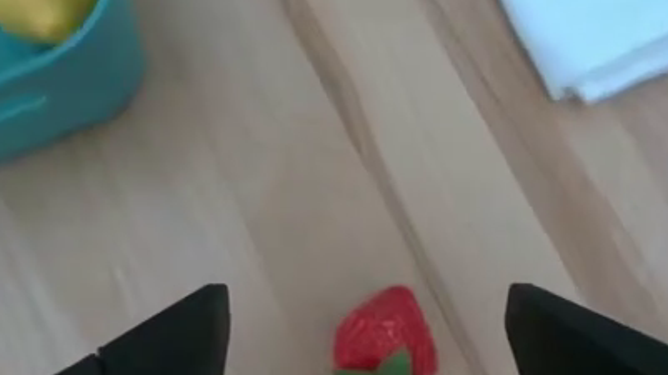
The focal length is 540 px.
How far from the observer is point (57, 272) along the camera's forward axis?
17.4 cm

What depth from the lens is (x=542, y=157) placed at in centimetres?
19.2

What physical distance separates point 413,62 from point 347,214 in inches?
2.41

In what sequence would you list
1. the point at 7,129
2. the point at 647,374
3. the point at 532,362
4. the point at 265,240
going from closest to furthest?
the point at 647,374
the point at 532,362
the point at 7,129
the point at 265,240

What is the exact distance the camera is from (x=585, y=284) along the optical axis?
0.18 meters

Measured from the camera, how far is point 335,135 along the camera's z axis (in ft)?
0.62

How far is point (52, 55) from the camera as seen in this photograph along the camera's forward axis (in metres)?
0.13

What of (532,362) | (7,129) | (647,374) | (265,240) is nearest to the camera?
(647,374)

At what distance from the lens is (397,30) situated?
0.659 ft

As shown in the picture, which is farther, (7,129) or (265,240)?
(265,240)

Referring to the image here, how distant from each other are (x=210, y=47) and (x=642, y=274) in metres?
0.17

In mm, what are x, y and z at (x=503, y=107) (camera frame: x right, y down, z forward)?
(61, -28, 196)

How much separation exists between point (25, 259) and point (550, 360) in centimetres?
16.3

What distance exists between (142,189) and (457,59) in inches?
4.75

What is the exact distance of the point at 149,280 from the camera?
0.17 meters

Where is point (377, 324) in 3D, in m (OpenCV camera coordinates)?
(0.012, 0.039, 0.153)

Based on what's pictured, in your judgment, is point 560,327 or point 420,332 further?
point 420,332

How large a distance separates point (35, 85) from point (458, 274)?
5.41 inches

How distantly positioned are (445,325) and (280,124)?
0.291ft

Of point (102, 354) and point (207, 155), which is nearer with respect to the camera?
point (102, 354)

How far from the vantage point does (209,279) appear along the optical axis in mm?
176

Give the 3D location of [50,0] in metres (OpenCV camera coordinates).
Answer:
(-0.084, -0.055, 0.161)

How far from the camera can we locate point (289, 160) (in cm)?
18.7
